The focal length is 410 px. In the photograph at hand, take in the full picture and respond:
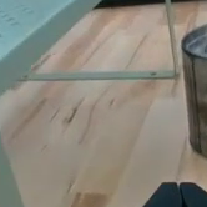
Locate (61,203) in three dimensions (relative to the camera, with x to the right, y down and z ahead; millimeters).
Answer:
(-32, 77, 311)

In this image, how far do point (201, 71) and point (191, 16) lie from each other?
368mm

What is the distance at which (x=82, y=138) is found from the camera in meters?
0.386

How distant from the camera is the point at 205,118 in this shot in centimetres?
30.3

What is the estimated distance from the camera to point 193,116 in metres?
0.315

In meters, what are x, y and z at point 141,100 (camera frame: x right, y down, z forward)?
(0.041, -0.003, 0.432)

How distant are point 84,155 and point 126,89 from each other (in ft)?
0.402

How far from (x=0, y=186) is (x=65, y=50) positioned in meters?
0.452

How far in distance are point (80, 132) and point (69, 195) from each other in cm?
9.0

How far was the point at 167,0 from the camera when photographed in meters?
0.426

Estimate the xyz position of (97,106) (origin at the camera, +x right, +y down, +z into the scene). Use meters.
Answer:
(-0.005, 0.004, 0.436)

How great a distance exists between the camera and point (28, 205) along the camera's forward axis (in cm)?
31.9

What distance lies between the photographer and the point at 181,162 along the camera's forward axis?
0.325 meters

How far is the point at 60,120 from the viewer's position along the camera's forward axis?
0.427 meters

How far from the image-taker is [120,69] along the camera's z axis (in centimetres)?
51.0

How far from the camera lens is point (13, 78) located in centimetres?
17.1
